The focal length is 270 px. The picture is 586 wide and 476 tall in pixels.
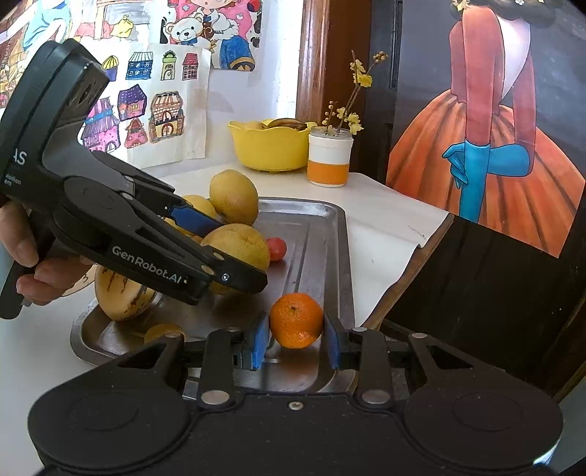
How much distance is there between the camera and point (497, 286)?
659 mm

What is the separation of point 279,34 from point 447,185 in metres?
0.614

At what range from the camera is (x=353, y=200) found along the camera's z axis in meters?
0.439

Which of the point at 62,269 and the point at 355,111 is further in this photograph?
the point at 355,111

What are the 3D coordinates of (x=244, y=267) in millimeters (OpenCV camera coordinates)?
(-31, 9, 162)

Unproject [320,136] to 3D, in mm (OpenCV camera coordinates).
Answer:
(42, -207, 453)

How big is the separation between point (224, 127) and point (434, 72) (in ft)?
1.883

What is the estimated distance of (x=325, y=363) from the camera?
157 millimetres

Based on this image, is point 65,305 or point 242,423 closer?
point 242,423

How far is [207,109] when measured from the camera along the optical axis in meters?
0.518

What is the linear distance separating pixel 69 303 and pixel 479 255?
0.887 m

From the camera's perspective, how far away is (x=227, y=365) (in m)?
0.070

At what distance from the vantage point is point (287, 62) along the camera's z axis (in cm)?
58.6

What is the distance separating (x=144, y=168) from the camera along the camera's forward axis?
1.523 feet

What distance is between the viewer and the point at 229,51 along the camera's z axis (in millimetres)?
482

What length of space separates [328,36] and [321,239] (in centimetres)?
54.1

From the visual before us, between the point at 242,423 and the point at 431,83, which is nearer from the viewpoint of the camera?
the point at 242,423

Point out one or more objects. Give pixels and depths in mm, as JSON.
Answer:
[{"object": "small orange mandarin", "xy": [297, 319], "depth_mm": 136}, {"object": "striped yellow melon-looking fruit", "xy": [123, 295], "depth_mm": 161}]
